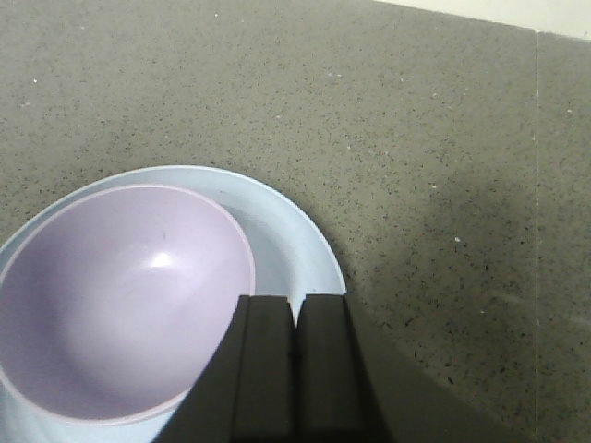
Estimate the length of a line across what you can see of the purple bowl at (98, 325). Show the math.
Actual span: about 13.1 cm
Endpoints: (43, 410), (188, 190)
Span in the image = sqrt((188 - 43)^2 + (410 - 190)^2) = 263 px
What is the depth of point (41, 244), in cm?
25.9
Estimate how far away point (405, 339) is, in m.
0.290
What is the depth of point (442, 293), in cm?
31.0
